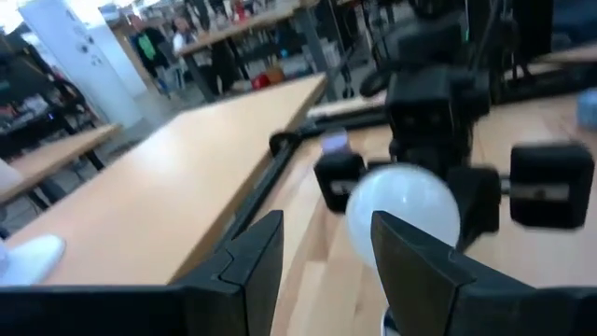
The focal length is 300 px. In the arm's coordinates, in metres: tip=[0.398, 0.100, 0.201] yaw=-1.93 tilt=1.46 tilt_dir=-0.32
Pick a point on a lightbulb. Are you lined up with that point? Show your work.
Lightbulb: at (401, 189)
Spot straight below the gripper: below the image
Gap right in the image ≈ 0.036 m
Gap up in the image ≈ 0.060 m
Image right, in the arm's axes = (cos(yaw), sin(yaw)) = (cos(-1.93), sin(-1.93)) = (-0.352, -0.936)
Image up, in the arm's axes = (-sin(yaw), cos(yaw)) = (0.936, -0.352)
Move = gap right × image right + gap up × image up = 0.036 × (-0.352, -0.936) + 0.060 × (0.936, -0.352) = (0.043, -0.055) m
Target = tip + move = (0.398, 0.100) + (0.043, -0.055) = (0.441, 0.045) m
Length of the move = √(0.043² + (-0.055)²) = 0.070 m
Lined up (within 0.02 m)? 0.070 ≥ 0.02, so no
